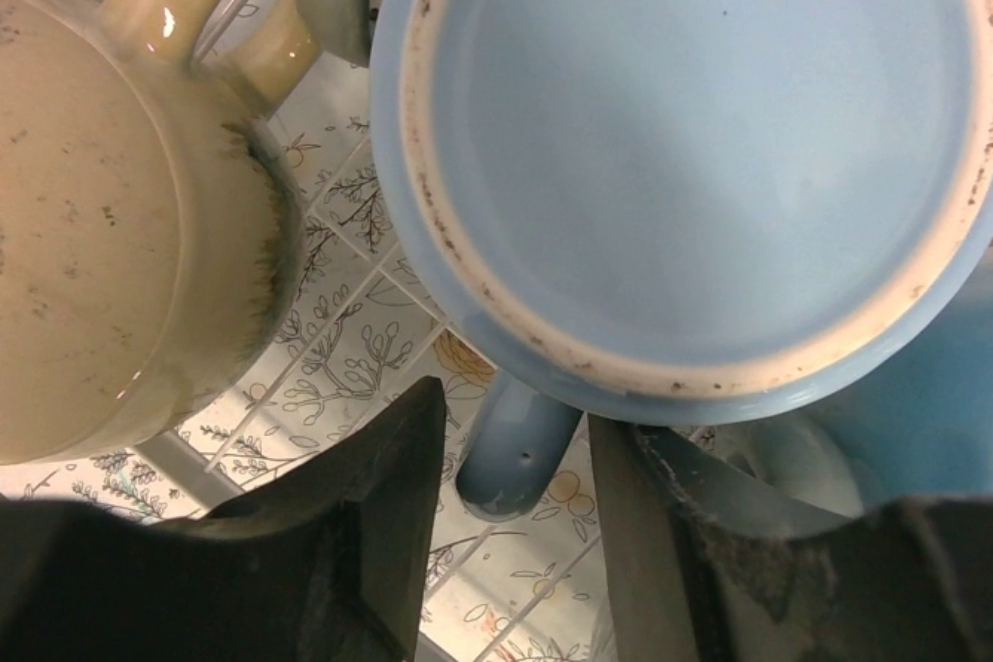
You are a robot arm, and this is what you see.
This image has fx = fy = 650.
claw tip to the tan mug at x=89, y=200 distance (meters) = 0.091
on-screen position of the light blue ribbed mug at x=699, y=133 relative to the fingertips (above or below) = above
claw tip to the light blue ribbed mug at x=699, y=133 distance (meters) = 0.075
